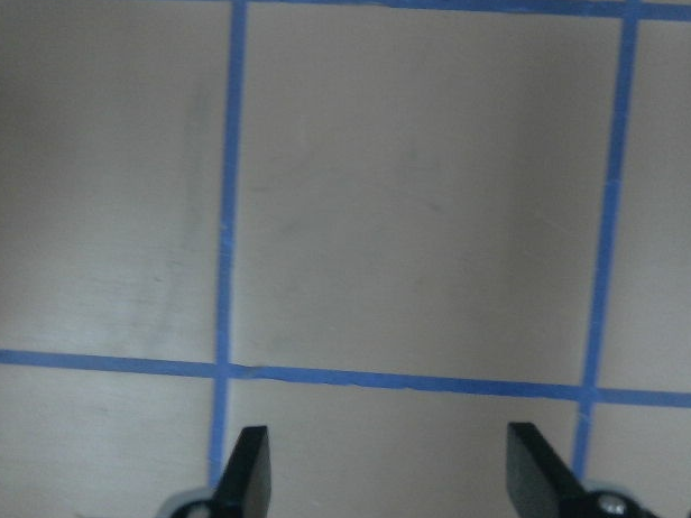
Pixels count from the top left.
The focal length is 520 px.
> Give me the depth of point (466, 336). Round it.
0.34 metres
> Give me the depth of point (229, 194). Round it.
0.33 metres
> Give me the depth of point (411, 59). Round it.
0.32 metres
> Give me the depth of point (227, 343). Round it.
0.34 metres
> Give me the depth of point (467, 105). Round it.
0.32 metres
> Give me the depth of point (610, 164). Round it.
0.32 metres
